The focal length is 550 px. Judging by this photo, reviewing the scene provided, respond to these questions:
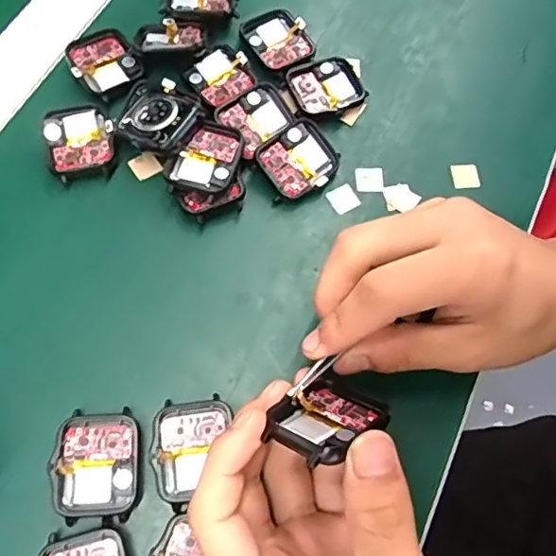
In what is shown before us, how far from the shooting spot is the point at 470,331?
236 millimetres

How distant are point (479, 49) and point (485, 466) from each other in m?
0.304

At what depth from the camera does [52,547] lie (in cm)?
23.8

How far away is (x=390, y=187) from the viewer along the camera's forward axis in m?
0.321

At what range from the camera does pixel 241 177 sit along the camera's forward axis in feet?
1.027

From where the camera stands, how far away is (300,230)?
0.307 meters

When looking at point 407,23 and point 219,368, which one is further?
point 407,23

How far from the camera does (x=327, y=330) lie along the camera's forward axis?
229mm

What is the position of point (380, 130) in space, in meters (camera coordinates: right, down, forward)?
(0.063, -0.090, 0.338)

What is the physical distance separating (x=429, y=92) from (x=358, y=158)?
0.229 ft

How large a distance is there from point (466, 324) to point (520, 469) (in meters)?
0.243

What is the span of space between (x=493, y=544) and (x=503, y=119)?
0.296 metres

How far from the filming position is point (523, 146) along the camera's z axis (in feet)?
1.137

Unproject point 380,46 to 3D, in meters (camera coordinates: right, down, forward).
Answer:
(0.067, -0.151, 0.360)

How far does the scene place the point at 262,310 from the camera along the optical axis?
0.291 metres

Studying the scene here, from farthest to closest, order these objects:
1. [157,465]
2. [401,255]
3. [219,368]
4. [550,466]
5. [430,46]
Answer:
[550,466] > [430,46] > [219,368] > [157,465] > [401,255]

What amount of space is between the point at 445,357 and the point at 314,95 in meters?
0.178

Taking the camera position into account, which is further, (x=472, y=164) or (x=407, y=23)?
(x=407, y=23)

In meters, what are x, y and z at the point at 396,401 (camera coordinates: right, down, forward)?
(0.062, 0.064, 0.288)

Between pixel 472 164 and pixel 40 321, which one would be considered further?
pixel 472 164

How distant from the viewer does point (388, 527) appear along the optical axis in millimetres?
184

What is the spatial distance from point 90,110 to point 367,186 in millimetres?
165

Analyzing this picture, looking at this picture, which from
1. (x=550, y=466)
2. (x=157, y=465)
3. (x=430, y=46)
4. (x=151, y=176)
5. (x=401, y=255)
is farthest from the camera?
(x=550, y=466)
